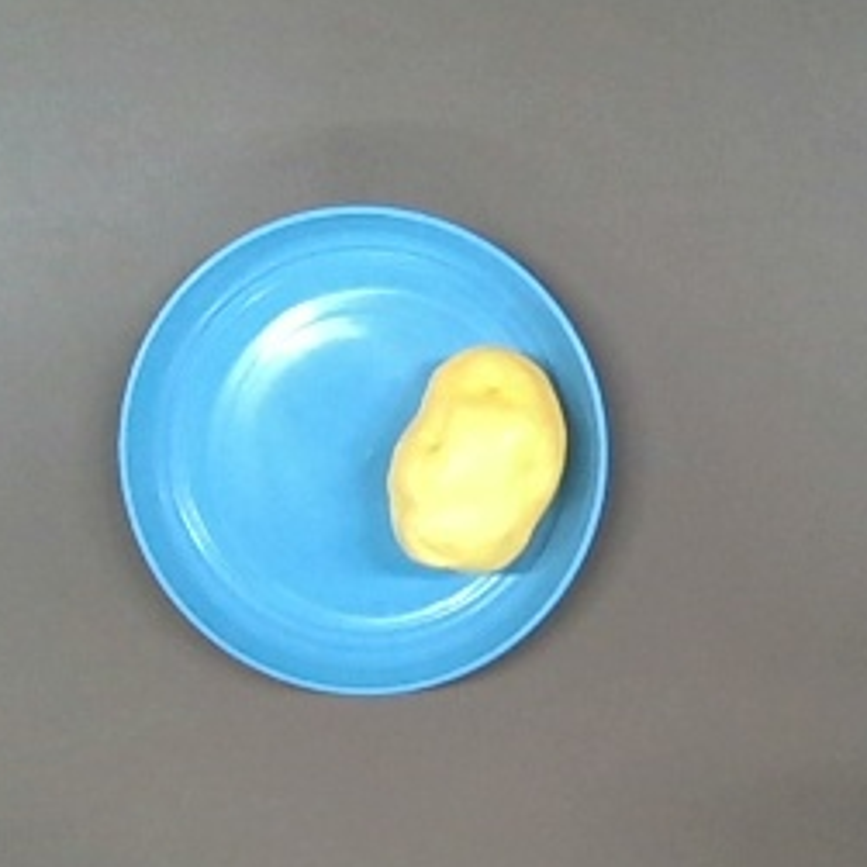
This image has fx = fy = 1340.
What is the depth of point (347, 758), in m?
0.585
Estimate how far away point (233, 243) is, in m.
0.540
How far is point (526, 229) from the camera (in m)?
0.551
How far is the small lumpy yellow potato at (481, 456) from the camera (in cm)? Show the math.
Actual size ~ 9.0 cm
Opposite edges: (427, 565), (529, 361)
Size in the image = sqrt((529 - 427)**2 + (565 - 361)**2) = 228 px
Distance = focal length * actual size / size in the image = 1340 * 9.0 / 228 = 52.9 cm
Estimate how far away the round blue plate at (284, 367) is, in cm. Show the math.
Actual size ~ 19.9 cm
Opposite edges: (364, 208), (364, 692)
Size in the image = 692 - 208 = 484 px
Distance = focal length * actual size / size in the image = 1340 * 19.9 / 484 = 55.1 cm
